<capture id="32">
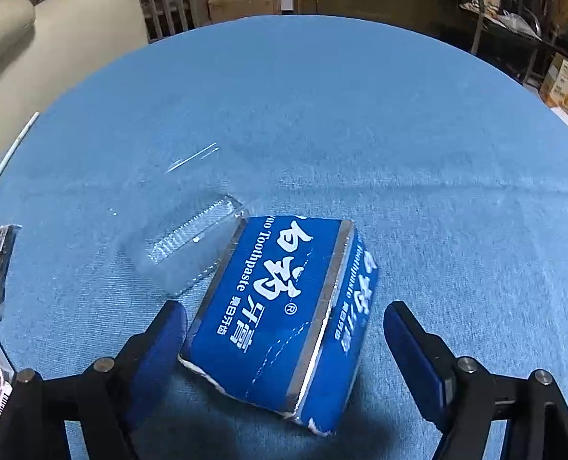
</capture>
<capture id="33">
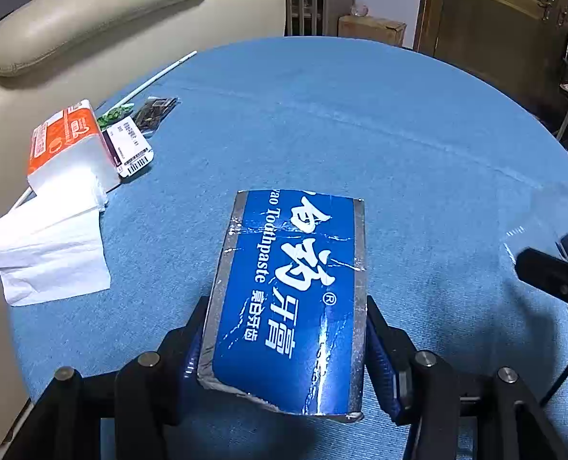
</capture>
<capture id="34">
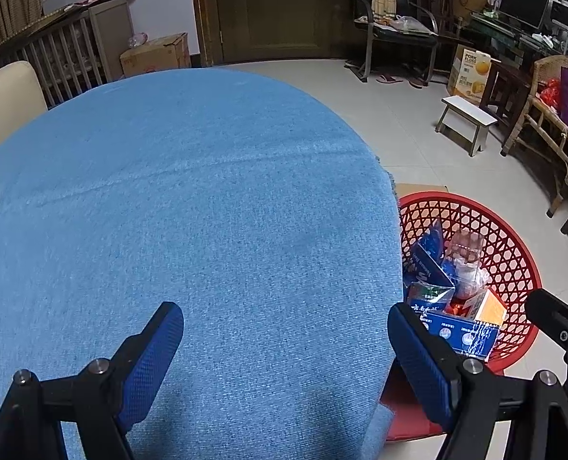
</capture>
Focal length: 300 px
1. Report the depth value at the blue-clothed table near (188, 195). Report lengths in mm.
288 millimetres
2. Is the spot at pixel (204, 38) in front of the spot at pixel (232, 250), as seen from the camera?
no
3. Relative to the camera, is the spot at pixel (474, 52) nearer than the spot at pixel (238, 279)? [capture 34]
no
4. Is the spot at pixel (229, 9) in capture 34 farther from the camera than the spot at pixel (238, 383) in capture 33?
yes
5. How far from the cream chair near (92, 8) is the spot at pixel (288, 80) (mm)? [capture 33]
363 millimetres
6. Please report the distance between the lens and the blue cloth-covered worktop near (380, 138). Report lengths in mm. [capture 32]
223 millimetres
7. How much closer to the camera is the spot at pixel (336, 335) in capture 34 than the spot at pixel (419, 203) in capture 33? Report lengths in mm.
59 millimetres
